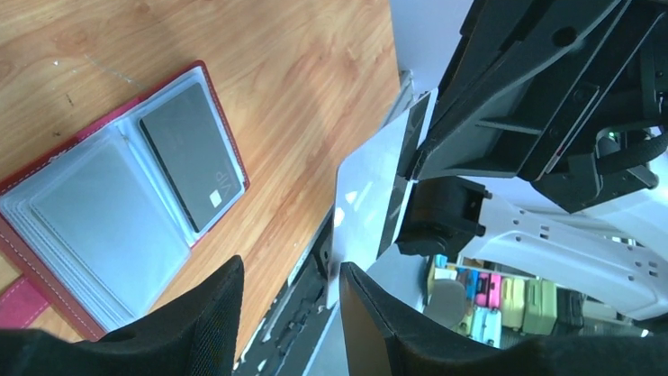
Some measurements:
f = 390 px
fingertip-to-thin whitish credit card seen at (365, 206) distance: 3.5 cm
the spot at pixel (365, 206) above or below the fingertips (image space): above
